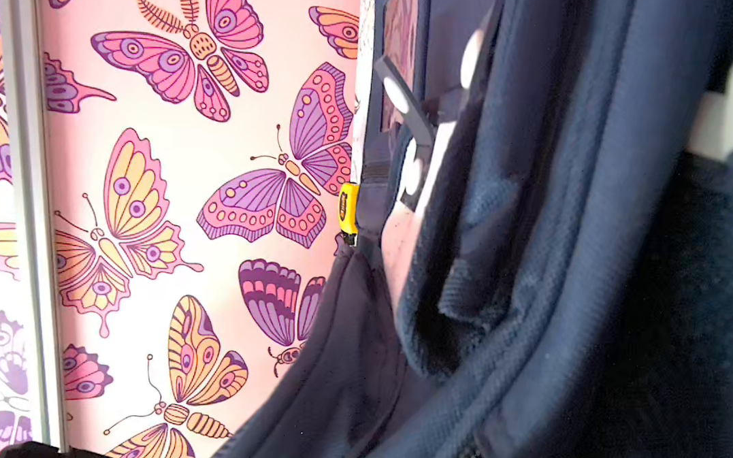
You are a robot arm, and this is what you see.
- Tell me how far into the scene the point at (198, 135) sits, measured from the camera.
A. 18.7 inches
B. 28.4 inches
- B.
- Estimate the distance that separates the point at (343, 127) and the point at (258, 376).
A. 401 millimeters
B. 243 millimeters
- A.
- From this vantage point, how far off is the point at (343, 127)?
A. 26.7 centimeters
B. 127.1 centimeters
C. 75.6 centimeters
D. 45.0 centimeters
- C.
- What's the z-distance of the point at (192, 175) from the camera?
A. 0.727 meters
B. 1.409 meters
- A.
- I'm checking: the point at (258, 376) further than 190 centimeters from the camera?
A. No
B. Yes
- A.
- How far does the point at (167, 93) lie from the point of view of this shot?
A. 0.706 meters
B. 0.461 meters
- A.
